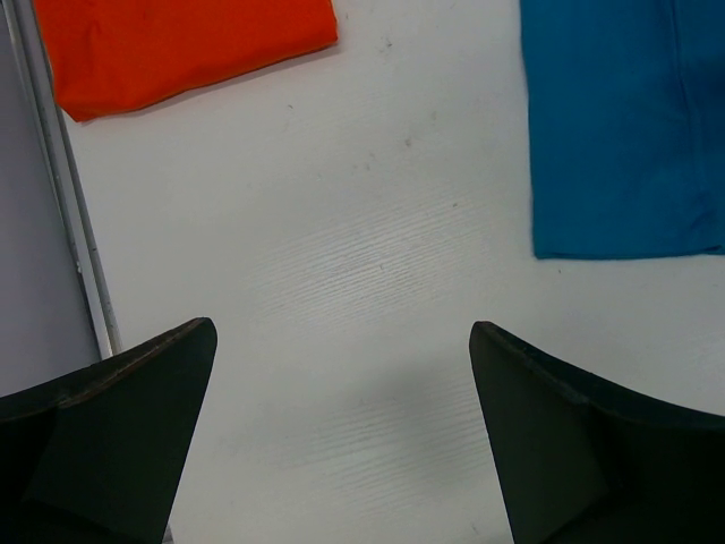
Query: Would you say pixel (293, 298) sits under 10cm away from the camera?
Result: No.
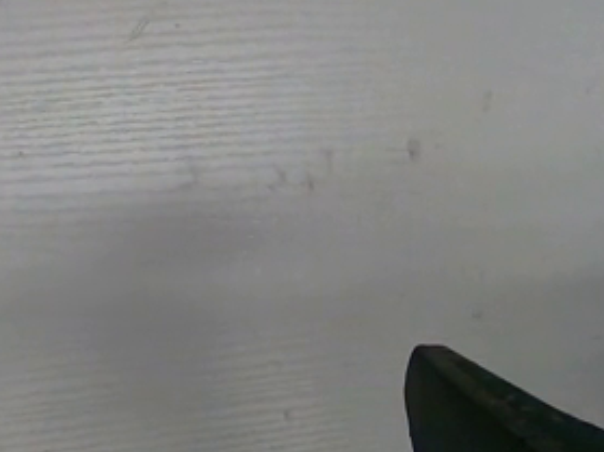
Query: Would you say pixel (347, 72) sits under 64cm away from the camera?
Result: Yes.
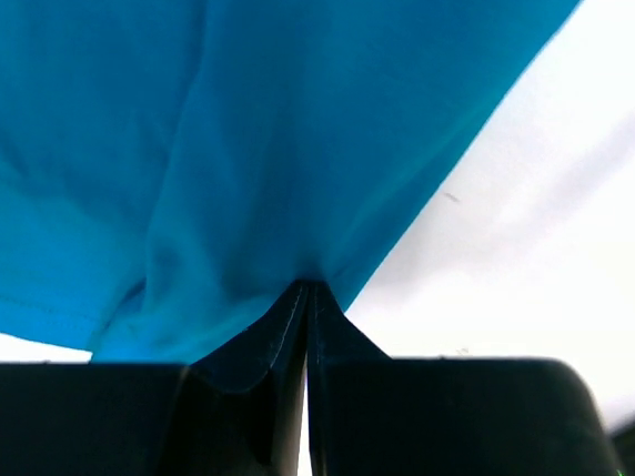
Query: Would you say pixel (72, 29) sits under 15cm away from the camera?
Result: Yes.
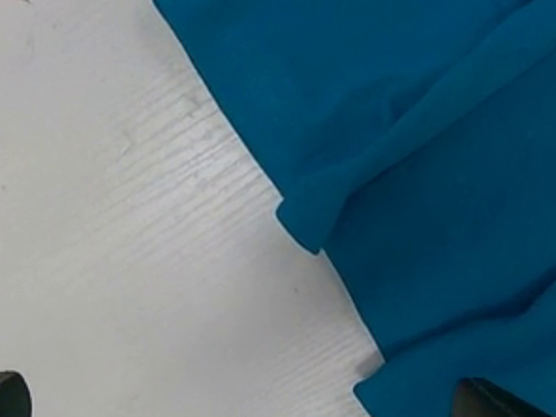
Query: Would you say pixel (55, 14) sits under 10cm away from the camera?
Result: No.
